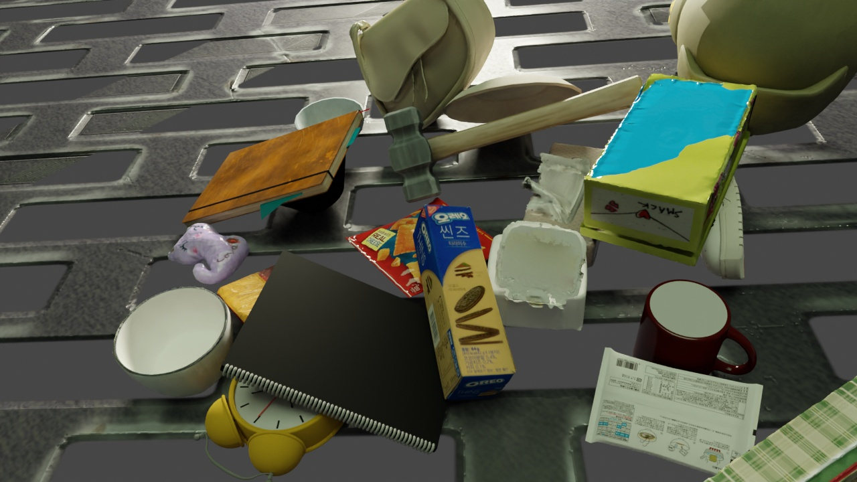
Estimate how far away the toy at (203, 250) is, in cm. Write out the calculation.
Edges: (185, 232), (235, 271)
Physical span ~ 7.9 cm
Span in pixels = sqrt((235 - 185)**2 + (271 - 232)**2) = 63 px
Focal length ~ 610 px
Distance from the camera = focal length * physical span / span in pixels = 610 * 7.9 / 63 = 76.5 cm
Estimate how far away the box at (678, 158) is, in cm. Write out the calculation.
Edges: (696, 81), (630, 248)
Physical span ~ 19.0 cm
Span in pixels = sqrt((696 - 630)**2 + (248 - 81)**2) = 180 px
Distance from the camera = focal length * physical span / span in pixels = 610 * 19.0 / 180 = 64.4 cm
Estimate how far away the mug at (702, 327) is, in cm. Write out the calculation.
Edges: (633, 352), (756, 352)
Physical span ~ 11.6 cm
Span in pixels = 756 - 633 = 123 px
Distance from the camera = focal length * physical span / span in pixels = 610 * 11.6 / 123 = 57.5 cm
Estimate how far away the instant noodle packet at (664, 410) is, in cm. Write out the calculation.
Edges: (593, 396), (755, 435)
Physical span ~ 14.7 cm
Span in pixels = sqrt((755 - 593)**2 + (435 - 396)**2) = 167 px
Distance from the camera = focal length * physical span / span in pixels = 610 * 14.7 / 167 = 53.7 cm
